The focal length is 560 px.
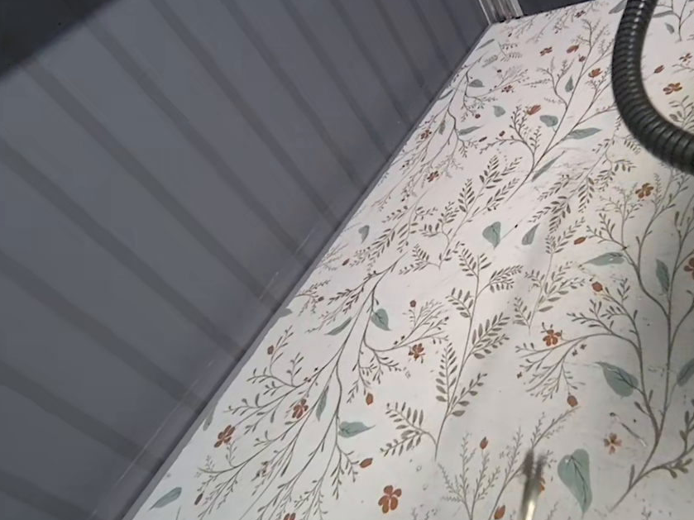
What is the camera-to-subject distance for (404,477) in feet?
1.21

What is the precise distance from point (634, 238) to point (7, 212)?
0.47 m

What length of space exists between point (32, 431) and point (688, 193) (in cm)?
53.2

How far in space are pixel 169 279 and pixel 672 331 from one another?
441mm

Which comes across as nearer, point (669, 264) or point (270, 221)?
point (669, 264)

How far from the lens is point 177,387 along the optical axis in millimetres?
586

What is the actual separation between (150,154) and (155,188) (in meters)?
0.03

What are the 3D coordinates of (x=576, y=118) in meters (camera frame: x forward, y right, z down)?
(0.506, 0.223, -0.130)

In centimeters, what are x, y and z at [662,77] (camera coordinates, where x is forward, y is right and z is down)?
(46.6, 29.5, -16.3)

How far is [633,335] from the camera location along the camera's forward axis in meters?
0.32

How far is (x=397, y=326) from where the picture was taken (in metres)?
0.47

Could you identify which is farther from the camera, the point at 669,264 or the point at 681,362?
the point at 669,264

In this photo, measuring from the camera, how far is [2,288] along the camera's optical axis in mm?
505

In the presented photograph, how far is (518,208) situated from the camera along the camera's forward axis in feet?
1.55

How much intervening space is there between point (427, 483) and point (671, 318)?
18.2 cm

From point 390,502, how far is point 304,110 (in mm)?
420

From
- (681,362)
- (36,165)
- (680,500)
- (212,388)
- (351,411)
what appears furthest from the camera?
(212,388)

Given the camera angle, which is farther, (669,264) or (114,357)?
(114,357)

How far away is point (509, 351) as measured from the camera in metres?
0.38

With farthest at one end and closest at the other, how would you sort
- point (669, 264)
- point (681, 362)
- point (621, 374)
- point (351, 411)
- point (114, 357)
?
point (114, 357), point (351, 411), point (669, 264), point (621, 374), point (681, 362)

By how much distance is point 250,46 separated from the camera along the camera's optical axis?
60.8cm

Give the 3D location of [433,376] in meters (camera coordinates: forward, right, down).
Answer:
(0.408, 0.064, 0.080)

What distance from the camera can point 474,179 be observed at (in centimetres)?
54.4
